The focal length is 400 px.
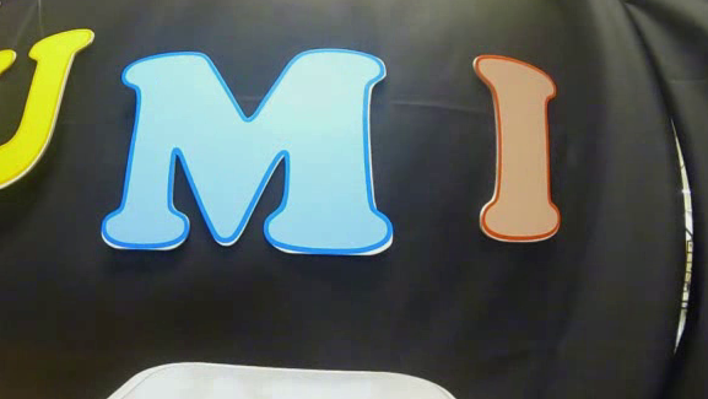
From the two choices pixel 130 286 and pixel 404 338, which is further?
pixel 404 338

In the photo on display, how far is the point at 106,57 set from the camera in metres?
0.45

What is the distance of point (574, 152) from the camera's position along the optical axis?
0.54 metres

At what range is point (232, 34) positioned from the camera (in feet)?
1.57

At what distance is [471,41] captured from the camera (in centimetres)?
52.9

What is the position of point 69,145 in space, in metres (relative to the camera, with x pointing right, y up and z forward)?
(-0.374, 0.102, 0.422)

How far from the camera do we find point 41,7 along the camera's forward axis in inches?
18.00

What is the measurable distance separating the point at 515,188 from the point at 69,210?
1.964ft

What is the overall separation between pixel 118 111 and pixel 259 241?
0.28 meters

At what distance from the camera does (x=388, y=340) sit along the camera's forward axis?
0.46 m

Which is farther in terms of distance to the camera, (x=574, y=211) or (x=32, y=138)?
(x=574, y=211)

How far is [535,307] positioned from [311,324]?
333 millimetres

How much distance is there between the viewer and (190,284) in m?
0.42

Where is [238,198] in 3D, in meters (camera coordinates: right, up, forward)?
(-0.128, 0.003, 0.424)

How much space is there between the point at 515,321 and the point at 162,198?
1.672 feet

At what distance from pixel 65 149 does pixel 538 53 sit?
2.377 ft

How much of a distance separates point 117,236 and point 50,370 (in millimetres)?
272

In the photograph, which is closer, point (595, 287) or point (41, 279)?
point (41, 279)

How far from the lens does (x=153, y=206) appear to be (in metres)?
0.41

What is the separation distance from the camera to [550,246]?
524 mm

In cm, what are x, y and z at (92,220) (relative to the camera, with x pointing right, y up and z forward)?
(-32.7, -1.8, 41.4)
